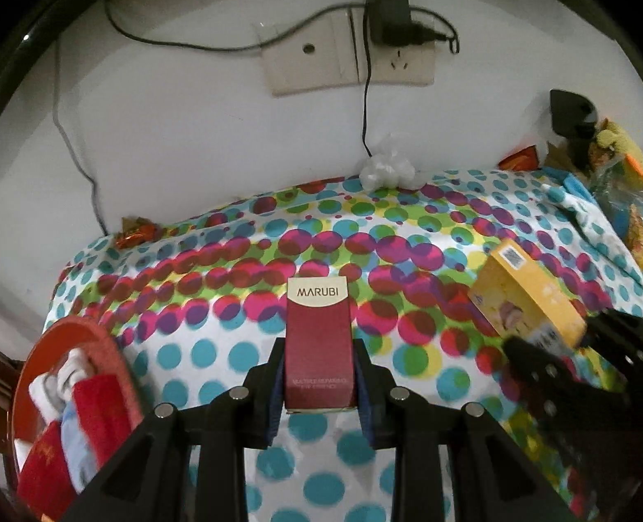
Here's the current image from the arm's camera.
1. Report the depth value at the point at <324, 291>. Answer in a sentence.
Relative to the camera, the point at <324, 291> sits at a depth of 114 millimetres.
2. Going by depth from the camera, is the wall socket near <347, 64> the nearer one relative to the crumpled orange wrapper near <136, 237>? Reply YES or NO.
YES
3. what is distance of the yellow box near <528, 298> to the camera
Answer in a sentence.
The distance from the camera to the yellow box near <528, 298> is 112 millimetres.
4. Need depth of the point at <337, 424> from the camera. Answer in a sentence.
Measured from the camera, the point at <337, 424> is 129 millimetres away.
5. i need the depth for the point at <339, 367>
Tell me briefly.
The depth of the point at <339, 367> is 94 millimetres.
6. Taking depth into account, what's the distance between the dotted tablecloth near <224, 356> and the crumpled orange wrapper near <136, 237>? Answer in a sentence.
The distance separating the dotted tablecloth near <224, 356> and the crumpled orange wrapper near <136, 237> is roughly 228 millimetres.
